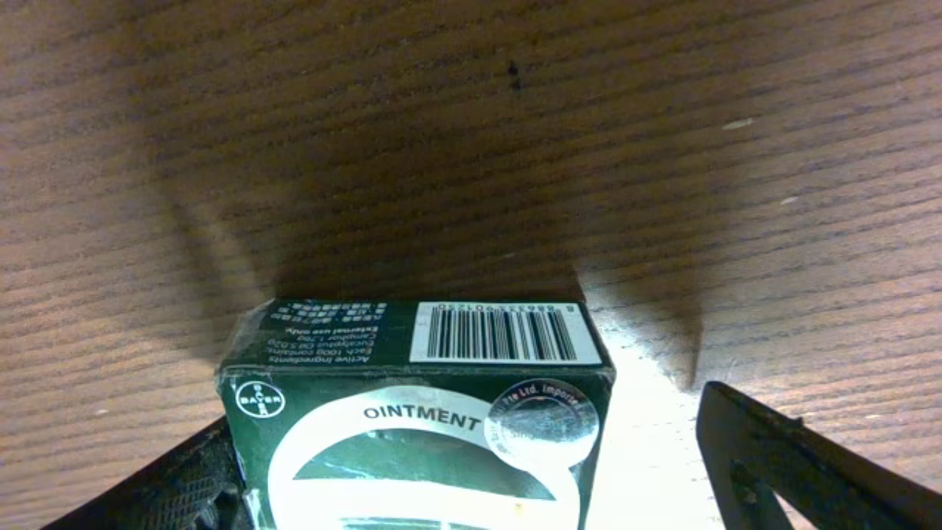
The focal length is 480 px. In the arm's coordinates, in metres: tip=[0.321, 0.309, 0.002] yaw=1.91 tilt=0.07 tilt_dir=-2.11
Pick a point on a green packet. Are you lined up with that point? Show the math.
Green packet: pixel (417, 410)
Going straight down, the gripper lands at: (465, 438)
Error right in the picture ≈ -0.007 m
Error up in the picture ≈ 0.017 m
Picture right, in the arm's axes = (cos(yaw), sin(yaw)) = (cos(1.91), sin(1.91)) = (-0.333, 0.943)
Picture up, in the arm's axes = (-sin(yaw), cos(yaw)) = (-0.943, -0.333)
Move = error right × picture right + error up × picture up = -0.007 × (-0.333, 0.943) + 0.017 × (-0.943, -0.333) = (-0.014, -0.012) m
Goal = tip + move = (0.321, 0.309) + (-0.014, -0.012) = (0.307, 0.297) m
Distance to move = √((-0.014)² + (-0.012)²) = 0.018 m
Lined up (within 0.02 m)? 0.018 < 0.02, so yes
